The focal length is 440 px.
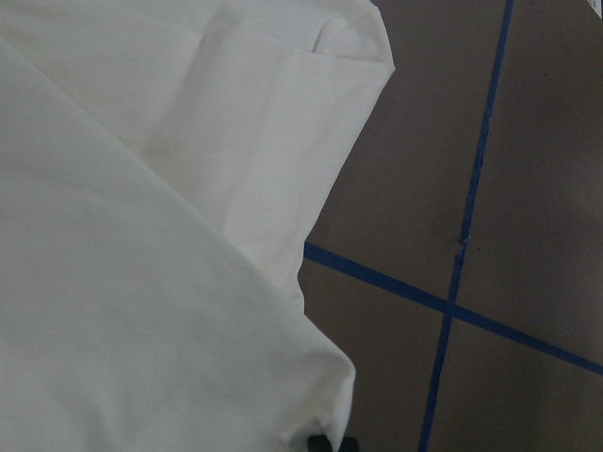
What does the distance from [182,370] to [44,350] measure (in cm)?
5.8

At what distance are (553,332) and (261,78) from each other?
37.2 cm

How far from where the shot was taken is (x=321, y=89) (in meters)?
0.28

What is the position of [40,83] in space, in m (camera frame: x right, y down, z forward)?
(-0.109, -0.061, 0.183)

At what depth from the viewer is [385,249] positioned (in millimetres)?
311

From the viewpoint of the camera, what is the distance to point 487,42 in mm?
396

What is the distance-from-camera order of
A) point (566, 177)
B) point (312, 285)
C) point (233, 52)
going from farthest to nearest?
point (566, 177) → point (312, 285) → point (233, 52)

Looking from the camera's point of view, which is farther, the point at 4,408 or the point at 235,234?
the point at 235,234

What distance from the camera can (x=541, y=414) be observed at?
40.8 centimetres

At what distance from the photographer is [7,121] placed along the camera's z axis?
0.18m

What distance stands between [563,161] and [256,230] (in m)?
0.37

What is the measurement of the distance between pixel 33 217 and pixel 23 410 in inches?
3.14

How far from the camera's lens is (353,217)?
0.30 meters

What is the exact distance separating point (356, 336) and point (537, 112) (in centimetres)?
30.8

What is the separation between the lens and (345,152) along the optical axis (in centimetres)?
29.1

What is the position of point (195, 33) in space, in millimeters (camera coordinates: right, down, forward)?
(-58, -107, 239)

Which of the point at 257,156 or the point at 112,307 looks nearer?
the point at 112,307

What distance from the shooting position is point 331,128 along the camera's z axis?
288 millimetres

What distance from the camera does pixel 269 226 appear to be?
0.25m

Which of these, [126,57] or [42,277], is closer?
[42,277]

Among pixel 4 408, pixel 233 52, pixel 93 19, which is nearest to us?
pixel 4 408

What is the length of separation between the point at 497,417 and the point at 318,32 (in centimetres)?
33.8

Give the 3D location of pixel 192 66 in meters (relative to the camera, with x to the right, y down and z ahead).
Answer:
(-0.059, -0.088, 0.236)
